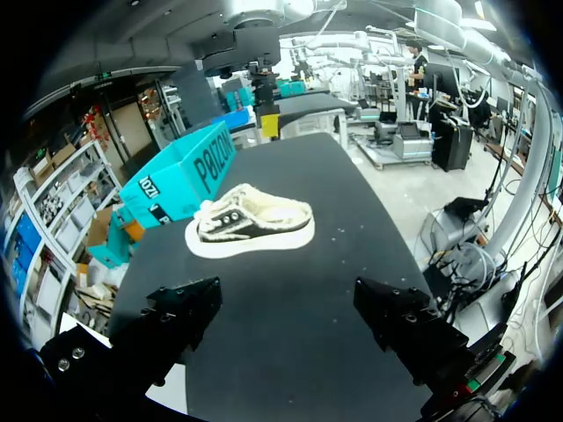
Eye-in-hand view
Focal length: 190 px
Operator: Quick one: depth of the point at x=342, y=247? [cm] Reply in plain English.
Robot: The estimated depth of the point at x=342, y=247 from the camera is 29.8 centimetres.
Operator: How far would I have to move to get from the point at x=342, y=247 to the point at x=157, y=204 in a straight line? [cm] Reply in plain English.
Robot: The direct distance between the point at x=342, y=247 and the point at x=157, y=204 works out to 47.6 centimetres.
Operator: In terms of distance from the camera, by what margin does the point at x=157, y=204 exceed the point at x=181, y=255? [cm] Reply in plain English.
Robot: The offset in depth of the point at x=157, y=204 relative to the point at x=181, y=255 is 5.9 centimetres.
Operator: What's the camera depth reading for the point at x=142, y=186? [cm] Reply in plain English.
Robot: The point at x=142, y=186 sits 38.4 centimetres from the camera.
